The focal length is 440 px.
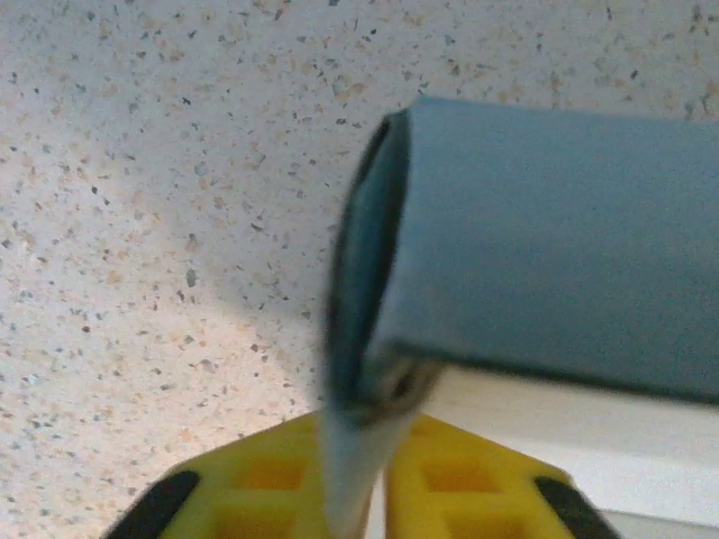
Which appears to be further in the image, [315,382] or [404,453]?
[315,382]

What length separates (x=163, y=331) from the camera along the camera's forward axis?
140mm

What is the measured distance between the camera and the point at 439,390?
0.128 metres

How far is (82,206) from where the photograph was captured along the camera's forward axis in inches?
5.44

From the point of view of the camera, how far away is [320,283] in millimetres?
133

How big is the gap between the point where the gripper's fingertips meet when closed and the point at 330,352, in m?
0.043

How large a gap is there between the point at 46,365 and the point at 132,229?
0.187 ft

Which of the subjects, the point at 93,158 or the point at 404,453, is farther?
the point at 93,158

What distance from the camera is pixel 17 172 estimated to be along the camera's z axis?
139mm

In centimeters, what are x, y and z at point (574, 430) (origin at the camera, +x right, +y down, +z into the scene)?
(6.3, 4.7, 12.7)

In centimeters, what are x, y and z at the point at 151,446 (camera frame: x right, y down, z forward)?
(-7.0, 5.9, 14.5)

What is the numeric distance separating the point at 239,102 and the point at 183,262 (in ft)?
0.169

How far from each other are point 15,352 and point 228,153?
0.101 meters

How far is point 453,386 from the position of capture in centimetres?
12.7

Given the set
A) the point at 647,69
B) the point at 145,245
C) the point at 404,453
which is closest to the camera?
the point at 404,453

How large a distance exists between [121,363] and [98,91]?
0.283 feet

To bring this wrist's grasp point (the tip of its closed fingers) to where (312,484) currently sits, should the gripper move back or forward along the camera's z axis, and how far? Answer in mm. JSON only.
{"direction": "back", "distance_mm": 32}

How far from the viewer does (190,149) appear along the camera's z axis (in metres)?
0.132

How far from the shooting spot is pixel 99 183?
0.448ft

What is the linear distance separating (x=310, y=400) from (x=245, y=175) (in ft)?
0.236

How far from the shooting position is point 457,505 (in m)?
0.057

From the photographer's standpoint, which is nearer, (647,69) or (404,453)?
(404,453)

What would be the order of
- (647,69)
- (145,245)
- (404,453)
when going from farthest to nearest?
1. (145,245)
2. (647,69)
3. (404,453)

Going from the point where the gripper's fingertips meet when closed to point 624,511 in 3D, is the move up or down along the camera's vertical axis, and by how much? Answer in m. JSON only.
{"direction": "down", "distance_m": 0.039}

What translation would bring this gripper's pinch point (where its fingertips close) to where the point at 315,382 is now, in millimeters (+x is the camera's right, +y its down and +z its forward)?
(-15, 1, 43)

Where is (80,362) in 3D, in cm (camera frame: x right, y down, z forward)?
(-9.3, 3.1, 14.4)

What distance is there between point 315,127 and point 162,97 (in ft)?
0.158
